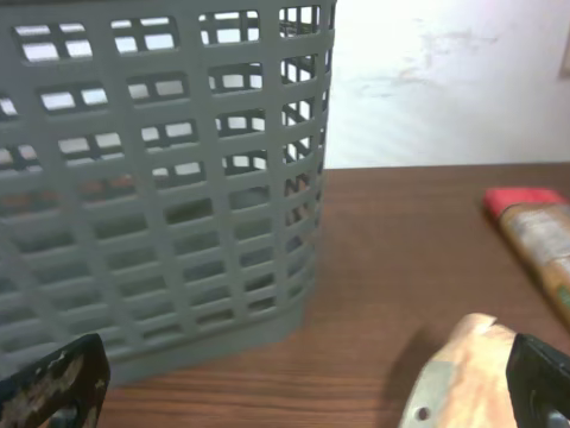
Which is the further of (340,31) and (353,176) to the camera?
(353,176)

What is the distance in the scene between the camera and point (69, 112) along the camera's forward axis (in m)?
0.176

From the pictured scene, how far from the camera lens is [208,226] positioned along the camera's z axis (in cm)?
23.2

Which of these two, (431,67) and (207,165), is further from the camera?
(431,67)

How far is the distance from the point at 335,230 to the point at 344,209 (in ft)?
0.172

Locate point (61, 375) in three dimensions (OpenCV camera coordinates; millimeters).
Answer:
(-44, 32, 79)

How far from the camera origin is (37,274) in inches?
8.57

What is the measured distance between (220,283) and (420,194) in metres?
0.359

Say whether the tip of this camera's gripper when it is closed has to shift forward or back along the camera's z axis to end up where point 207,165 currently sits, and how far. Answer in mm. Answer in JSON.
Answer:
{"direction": "forward", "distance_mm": 114}

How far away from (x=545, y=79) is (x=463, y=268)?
354mm

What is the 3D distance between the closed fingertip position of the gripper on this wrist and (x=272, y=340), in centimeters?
23.2

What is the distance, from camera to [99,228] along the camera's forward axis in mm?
219

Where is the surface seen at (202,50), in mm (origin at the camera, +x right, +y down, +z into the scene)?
(-36, -73, 174)

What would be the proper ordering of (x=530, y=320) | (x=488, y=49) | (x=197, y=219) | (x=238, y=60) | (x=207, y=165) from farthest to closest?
(x=488, y=49) > (x=530, y=320) > (x=197, y=219) > (x=207, y=165) > (x=238, y=60)

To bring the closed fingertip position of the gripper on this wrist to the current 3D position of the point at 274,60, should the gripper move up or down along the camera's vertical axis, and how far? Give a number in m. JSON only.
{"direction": "up", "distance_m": 0.109}

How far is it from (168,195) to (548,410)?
18.7cm

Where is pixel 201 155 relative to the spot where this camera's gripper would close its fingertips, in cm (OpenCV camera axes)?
(-5.0, -6.5, 10.9)

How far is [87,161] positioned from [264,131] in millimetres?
88

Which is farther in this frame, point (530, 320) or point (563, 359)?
point (530, 320)

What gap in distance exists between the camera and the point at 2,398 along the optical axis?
0.067 metres

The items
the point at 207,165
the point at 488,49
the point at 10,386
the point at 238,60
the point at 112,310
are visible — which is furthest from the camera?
the point at 488,49

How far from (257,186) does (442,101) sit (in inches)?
17.44

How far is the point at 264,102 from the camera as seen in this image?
0.198 metres

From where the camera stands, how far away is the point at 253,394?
0.918 feet

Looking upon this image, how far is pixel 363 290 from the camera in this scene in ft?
1.191

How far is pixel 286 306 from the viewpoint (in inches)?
11.78

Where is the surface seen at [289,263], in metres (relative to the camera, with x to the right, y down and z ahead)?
(0.004, 0.035, 0.274)
